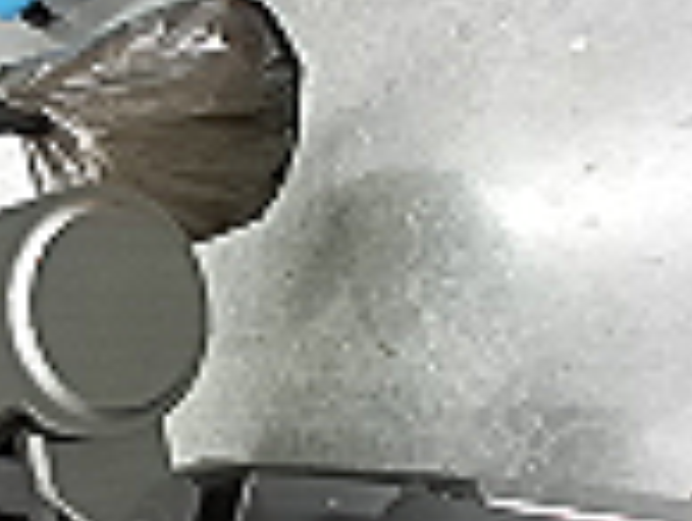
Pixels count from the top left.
Q: What is the true 3D distance from the trash bag at (196, 117) to the point at (645, 32)?
[A] 51 centimetres
[B] 97 centimetres
A: A
Q: Does the point at (567, 217) lie beyond 200 centimetres of the camera?
[A] Yes
[B] No
A: B
Q: depth from camera for the trash bag at (196, 117)
[A] 134 centimetres
[B] 63 centimetres
[C] 282 centimetres
A: B
Q: From the viewpoint of this shot, is the point at (431, 410) under 200 centimetres away?
[A] Yes
[B] No
A: A
Q: camera distance: the point at (17, 360) less than the point at (538, 453)?
[A] No
[B] Yes
A: B
Q: What's the range from the camera to the point at (310, 310)?
[A] 167 centimetres
[B] 49 centimetres
[C] 90 centimetres
A: C
Q: How far off is the point at (281, 267) from whoever took this picture?
[A] 96 centimetres
[B] 46 centimetres
A: A
